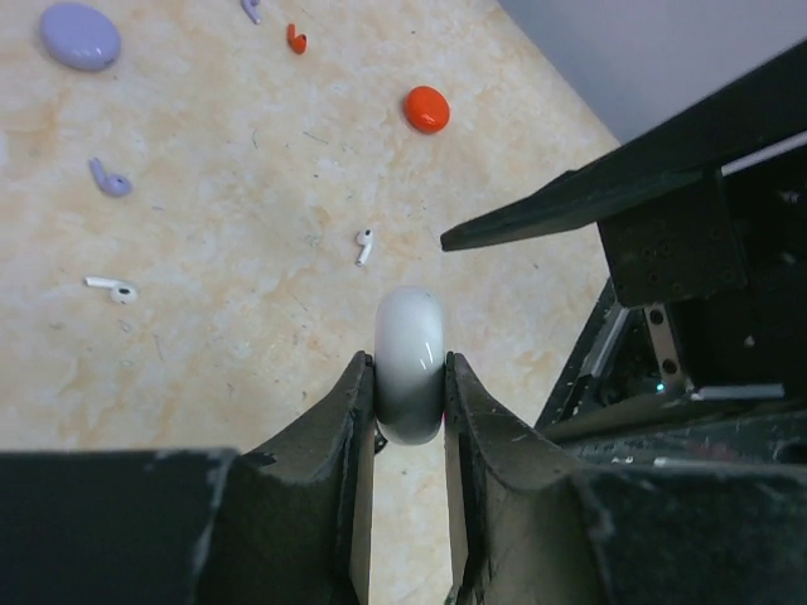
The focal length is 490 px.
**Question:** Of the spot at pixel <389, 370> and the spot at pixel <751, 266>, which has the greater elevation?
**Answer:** spot at pixel <751, 266>

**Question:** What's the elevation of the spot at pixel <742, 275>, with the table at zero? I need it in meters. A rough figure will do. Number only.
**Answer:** 0.29

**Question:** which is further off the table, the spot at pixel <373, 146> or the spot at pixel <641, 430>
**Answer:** spot at pixel <641, 430>

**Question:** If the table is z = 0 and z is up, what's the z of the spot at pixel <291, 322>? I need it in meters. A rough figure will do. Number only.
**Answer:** 0.00

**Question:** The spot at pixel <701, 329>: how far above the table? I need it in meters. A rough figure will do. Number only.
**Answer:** 0.26

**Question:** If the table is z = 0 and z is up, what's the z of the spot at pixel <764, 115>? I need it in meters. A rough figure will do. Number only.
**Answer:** 0.32

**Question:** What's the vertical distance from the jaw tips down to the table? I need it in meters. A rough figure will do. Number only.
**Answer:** 0.24

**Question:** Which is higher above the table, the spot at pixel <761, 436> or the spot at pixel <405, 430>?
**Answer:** spot at pixel <761, 436>

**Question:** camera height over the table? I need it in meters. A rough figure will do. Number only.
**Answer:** 0.37

